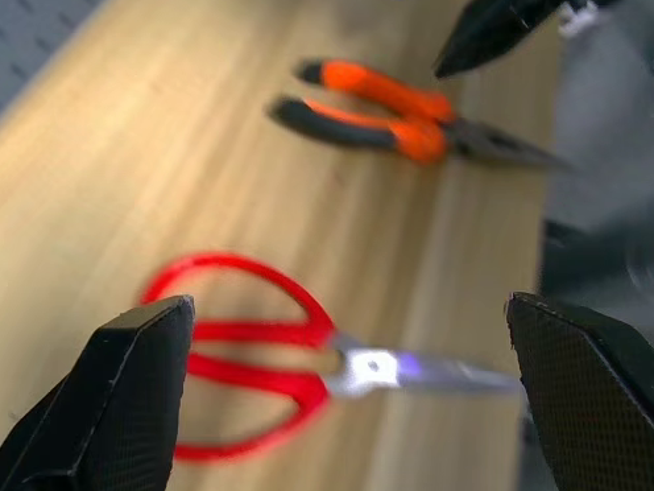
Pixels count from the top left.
Checking the spot at pixel (425, 230) against the spot at pixel (7, 355), the one with less depth is the spot at pixel (7, 355).
Of the two, the spot at pixel (277, 461) and the spot at pixel (302, 164), the farther is the spot at pixel (302, 164).
With the spot at pixel (342, 405) set to zero depth, the spot at pixel (475, 292) sits at 1.4 in.
The range from the camera to the spot at pixel (354, 338) is 8.7 in.
The distance from the spot at pixel (425, 230) to the spot at pixel (475, 292) is 1.5 in.
